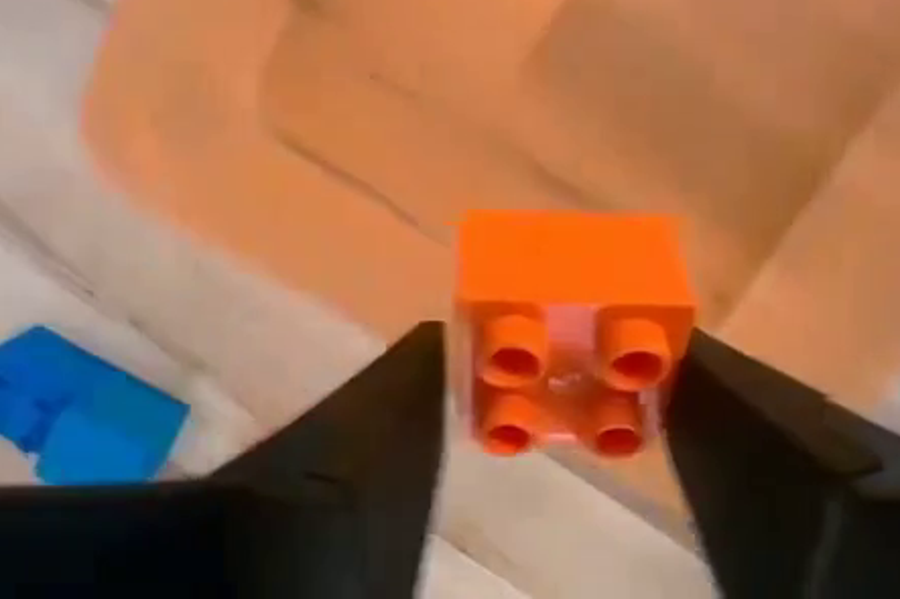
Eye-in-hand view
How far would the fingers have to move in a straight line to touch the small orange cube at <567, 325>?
2.5 cm
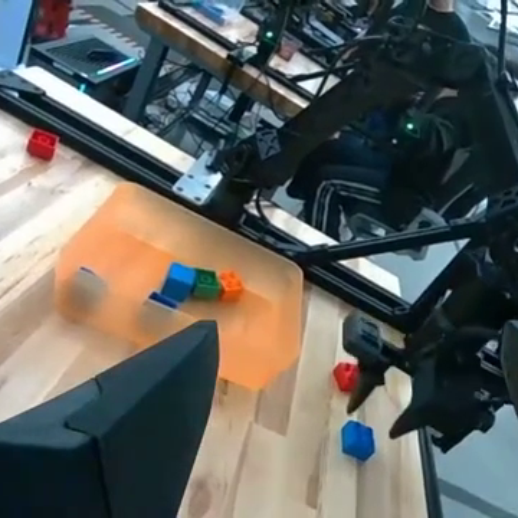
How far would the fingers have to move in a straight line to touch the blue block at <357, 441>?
44.8 cm
